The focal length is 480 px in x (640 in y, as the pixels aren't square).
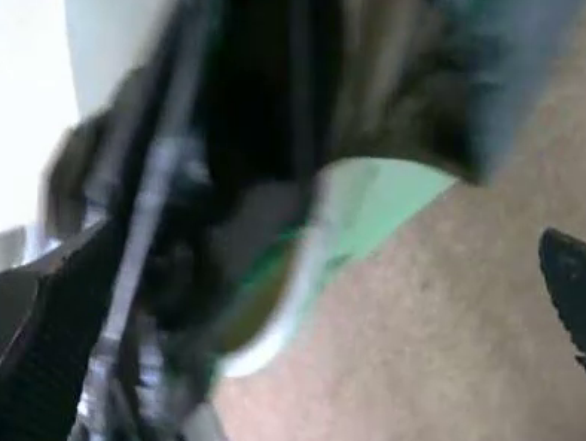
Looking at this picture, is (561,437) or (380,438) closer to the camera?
(561,437)

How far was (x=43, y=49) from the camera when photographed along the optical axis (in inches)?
25.88

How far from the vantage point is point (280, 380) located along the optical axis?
0.687 m

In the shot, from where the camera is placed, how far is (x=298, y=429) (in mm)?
678

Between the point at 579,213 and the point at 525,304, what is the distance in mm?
72

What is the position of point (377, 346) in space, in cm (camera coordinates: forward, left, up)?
(54.1, -9.2, -10.4)

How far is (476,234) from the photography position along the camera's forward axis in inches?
17.06

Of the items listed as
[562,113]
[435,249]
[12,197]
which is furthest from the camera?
[12,197]

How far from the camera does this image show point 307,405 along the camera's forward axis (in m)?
0.653

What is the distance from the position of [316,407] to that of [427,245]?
25.7 centimetres

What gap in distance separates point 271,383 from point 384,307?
0.811 feet

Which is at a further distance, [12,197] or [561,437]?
[12,197]

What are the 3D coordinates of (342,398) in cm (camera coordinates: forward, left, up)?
(59.8, -6.0, -16.4)

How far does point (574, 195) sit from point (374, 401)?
280mm

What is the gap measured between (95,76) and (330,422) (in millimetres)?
431

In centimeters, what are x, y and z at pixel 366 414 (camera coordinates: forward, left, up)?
(57.1, -8.6, -17.1)

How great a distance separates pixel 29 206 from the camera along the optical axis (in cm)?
83.3

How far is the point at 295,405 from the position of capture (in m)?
0.674

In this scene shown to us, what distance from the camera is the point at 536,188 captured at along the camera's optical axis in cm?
39.0

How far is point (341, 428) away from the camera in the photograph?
1.999 feet

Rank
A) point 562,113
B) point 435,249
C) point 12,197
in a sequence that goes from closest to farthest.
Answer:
1. point 562,113
2. point 435,249
3. point 12,197

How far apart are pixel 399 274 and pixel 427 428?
4.93 inches
